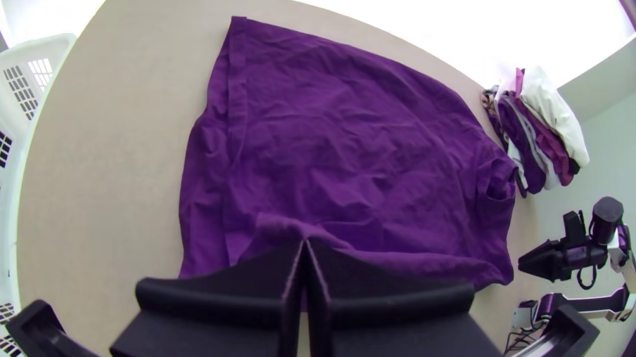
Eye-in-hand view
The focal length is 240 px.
the camera and the point at x=228, y=206 less than 40 cm apart? Answer yes or no.
=> yes
the camera and the point at x=229, y=17 less than 40 cm apart? Answer yes or no.
=> yes
the camera and the point at x=357, y=203 less than 10 cm apart? Answer yes or no.
=> no
